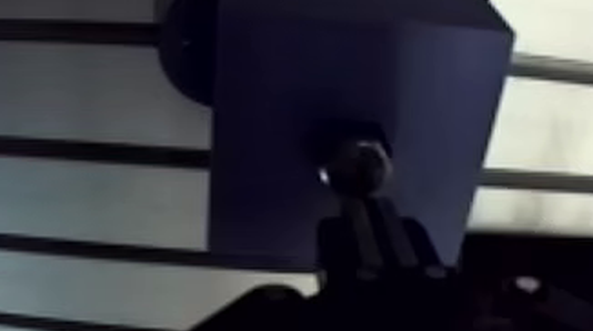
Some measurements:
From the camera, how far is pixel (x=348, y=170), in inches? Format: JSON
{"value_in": 6.9}
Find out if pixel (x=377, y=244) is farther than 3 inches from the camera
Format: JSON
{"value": true}
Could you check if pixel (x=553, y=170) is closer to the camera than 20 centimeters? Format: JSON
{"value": false}
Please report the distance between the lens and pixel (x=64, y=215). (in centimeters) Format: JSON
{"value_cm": 27.9}
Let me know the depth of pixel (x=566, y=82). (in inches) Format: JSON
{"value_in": 9.9}
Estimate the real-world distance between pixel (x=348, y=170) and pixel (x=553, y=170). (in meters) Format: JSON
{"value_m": 0.134}
